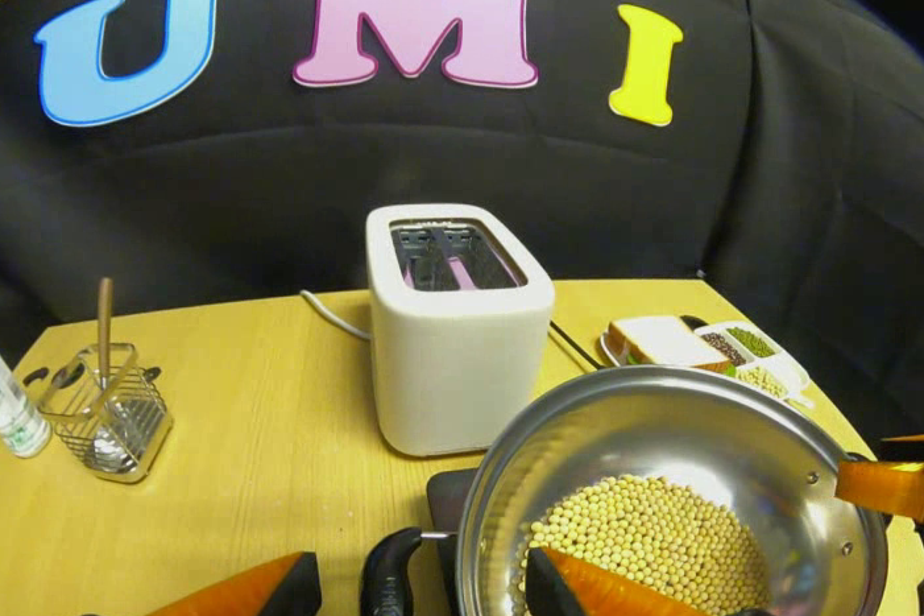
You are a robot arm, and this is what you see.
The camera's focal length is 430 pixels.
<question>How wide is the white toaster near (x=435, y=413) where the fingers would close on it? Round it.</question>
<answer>11 cm.</answer>
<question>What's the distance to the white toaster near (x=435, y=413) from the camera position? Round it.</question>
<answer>31 cm.</answer>
